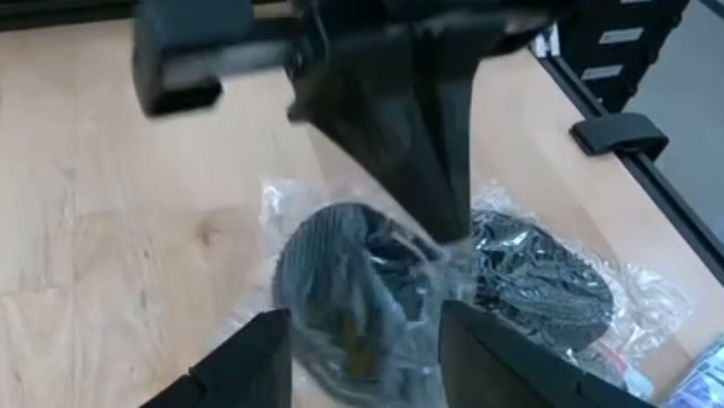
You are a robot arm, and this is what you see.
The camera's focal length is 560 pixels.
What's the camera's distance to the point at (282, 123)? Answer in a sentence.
The camera is separated from the point at (282, 123) by 0.356 m.
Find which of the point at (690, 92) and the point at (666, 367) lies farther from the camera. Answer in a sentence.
From the camera's viewpoint, the farther of the point at (690, 92) and the point at (666, 367) is the point at (690, 92).
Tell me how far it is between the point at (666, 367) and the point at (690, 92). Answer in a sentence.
Taking depth into account, the point at (666, 367) and the point at (690, 92) are 1.709 m apart.
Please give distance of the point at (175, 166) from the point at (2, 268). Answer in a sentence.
A straight line from the point at (175, 166) to the point at (2, 268) would be 0.107 m long.
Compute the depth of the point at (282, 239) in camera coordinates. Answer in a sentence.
Seen from the camera, the point at (282, 239) lies at a depth of 0.297 m.
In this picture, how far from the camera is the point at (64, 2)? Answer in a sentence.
The point at (64, 2) appears at a camera distance of 0.393 m.
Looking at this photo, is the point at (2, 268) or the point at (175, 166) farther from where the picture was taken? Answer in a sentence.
Of the two, the point at (2, 268) and the point at (175, 166), the farther is the point at (175, 166).
